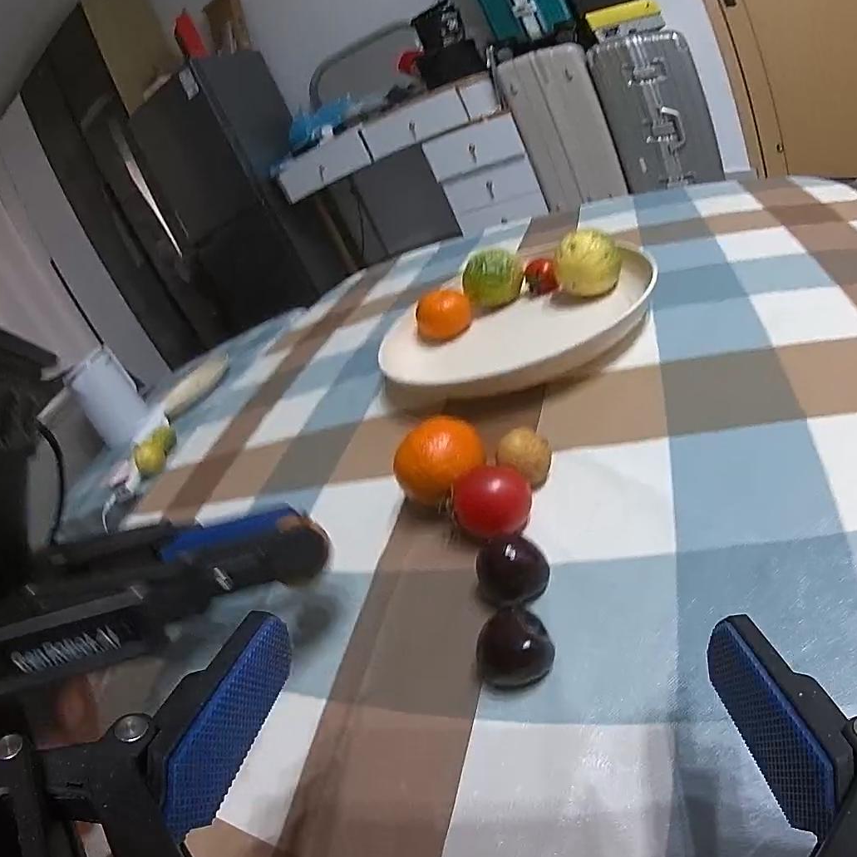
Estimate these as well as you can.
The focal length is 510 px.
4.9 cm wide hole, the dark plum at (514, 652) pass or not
yes
